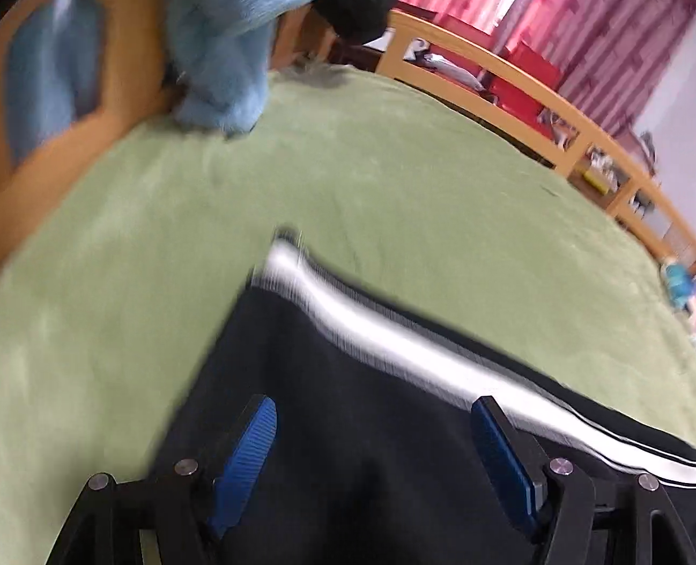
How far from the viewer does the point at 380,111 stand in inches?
26.84

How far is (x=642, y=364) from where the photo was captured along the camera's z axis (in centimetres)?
39.9

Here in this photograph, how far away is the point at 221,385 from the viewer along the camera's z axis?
18.5 cm

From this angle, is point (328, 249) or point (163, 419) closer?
point (163, 419)

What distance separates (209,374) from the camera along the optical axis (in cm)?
18.9

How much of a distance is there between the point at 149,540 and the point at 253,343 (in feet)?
0.476

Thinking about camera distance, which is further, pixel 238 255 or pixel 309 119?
pixel 309 119

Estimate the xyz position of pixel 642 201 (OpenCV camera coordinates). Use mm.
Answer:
(2005, -637, 1550)

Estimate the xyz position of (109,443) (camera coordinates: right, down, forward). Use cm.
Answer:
(-14.3, 8.8, 13.8)

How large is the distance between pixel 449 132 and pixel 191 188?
0.651 metres

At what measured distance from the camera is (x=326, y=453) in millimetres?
176

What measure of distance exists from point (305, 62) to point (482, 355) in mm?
858

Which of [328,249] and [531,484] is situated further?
[328,249]

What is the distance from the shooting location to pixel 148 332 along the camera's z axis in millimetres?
195

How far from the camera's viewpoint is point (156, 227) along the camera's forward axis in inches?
10.17

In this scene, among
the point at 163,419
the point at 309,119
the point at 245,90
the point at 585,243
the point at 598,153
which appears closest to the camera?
the point at 163,419

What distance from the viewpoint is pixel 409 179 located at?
47.9 centimetres

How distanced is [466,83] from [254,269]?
1.734 metres

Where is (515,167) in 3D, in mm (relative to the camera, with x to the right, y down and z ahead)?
(425, -311, 744)

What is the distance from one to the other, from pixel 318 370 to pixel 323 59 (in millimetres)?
962

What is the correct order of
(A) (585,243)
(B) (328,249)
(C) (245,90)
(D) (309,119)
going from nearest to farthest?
1. (B) (328,249)
2. (C) (245,90)
3. (D) (309,119)
4. (A) (585,243)

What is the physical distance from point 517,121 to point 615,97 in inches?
70.88

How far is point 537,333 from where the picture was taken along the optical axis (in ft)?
1.106
